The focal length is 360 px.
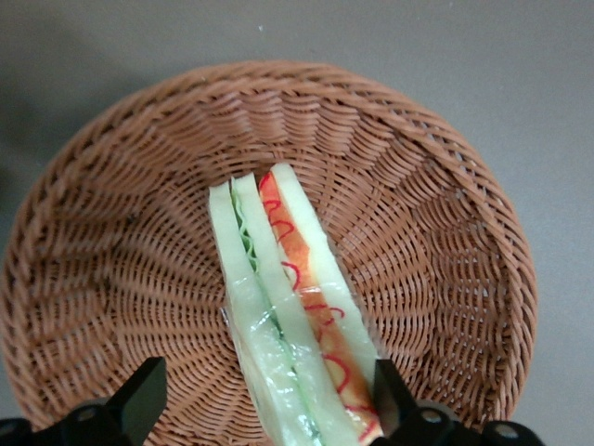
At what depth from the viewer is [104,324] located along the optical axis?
23.5 cm

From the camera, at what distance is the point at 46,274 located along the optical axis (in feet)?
0.646

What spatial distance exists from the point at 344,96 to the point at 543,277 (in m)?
0.198

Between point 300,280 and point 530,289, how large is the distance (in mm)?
131

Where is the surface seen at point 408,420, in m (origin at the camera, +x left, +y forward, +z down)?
(-0.031, 0.100, 0.054)

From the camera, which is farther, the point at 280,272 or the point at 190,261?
the point at 190,261

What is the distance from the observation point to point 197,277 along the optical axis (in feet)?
0.763

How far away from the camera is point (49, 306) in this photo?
20.3 centimetres

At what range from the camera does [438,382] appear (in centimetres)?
23.9

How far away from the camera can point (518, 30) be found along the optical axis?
0.734 feet

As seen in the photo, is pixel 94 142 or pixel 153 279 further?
pixel 153 279

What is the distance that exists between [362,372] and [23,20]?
271 millimetres

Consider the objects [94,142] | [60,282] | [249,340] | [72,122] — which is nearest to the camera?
[249,340]

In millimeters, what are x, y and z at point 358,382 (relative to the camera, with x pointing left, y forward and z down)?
(-24, 145, 63)

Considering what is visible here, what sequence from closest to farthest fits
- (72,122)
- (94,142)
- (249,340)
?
1. (249,340)
2. (94,142)
3. (72,122)

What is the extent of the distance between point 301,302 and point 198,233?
0.099 m

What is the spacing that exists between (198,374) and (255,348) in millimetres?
118

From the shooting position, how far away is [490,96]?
23.0 centimetres

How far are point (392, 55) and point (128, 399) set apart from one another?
0.226m

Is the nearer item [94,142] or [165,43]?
[94,142]

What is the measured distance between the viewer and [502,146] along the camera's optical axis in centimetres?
23.6

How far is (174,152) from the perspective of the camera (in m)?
0.206

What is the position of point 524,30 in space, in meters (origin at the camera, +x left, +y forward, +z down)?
(-0.141, 0.224, -0.123)
